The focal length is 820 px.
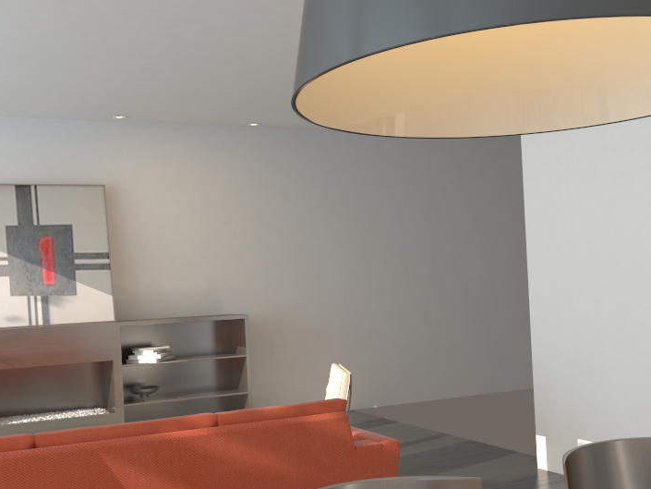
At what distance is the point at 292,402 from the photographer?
29.0ft

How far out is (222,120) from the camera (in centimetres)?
845

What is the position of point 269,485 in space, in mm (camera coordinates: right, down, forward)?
(-253, 1081, 3631)

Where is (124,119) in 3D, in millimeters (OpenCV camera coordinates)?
(-1995, -1233, 8187)

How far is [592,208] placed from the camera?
17.6ft

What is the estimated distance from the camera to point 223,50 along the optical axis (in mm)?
6036

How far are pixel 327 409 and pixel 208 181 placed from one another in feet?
17.0

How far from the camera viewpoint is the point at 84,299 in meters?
7.69

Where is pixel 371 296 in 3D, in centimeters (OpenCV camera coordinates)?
(53, 59, 936)

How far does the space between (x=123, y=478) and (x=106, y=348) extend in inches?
166

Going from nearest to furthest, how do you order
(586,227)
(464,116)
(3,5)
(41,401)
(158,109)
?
(464,116)
(3,5)
(586,227)
(41,401)
(158,109)

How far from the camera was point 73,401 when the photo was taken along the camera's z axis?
7254 millimetres

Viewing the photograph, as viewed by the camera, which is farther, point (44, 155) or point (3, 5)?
point (44, 155)

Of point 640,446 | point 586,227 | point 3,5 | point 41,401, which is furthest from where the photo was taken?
point 41,401

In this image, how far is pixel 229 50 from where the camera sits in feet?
19.8

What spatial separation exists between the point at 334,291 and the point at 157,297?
78.8 inches

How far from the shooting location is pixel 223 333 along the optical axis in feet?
27.6

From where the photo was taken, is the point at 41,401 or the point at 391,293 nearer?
the point at 41,401

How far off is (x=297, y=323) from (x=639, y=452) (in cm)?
701

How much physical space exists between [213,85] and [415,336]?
4.04m

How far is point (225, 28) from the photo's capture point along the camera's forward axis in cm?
554

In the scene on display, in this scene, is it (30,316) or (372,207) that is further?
(372,207)

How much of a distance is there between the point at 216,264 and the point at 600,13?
802cm
